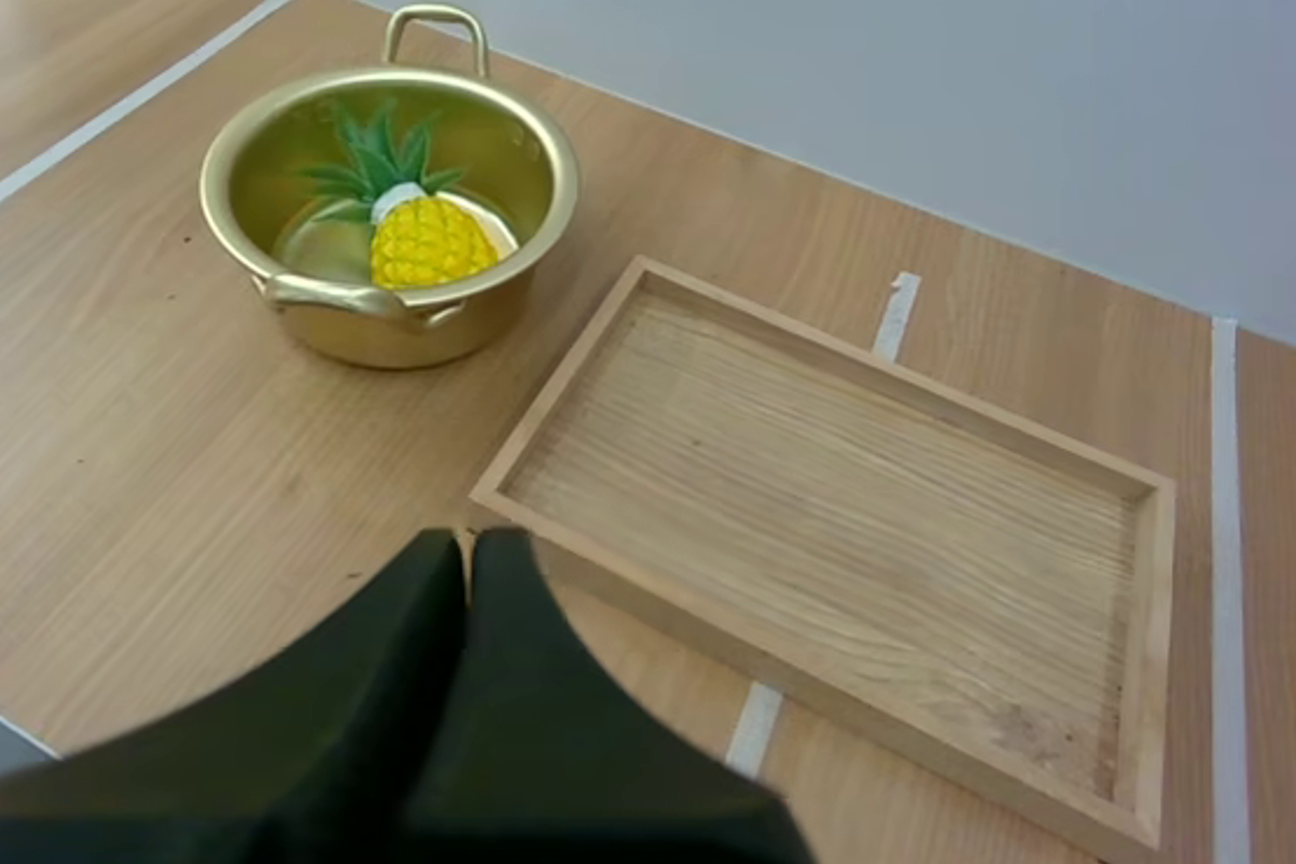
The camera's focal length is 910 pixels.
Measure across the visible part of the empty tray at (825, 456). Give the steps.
Actual size ~ 26.1 cm
Edge pixels: (554, 371), (1167, 686)
Size in the image = sqrt((1167 - 554)**2 + (686 - 371)**2) = 689 px
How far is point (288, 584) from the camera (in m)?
0.35
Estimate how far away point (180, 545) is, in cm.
35.3
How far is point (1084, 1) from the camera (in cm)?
41.8
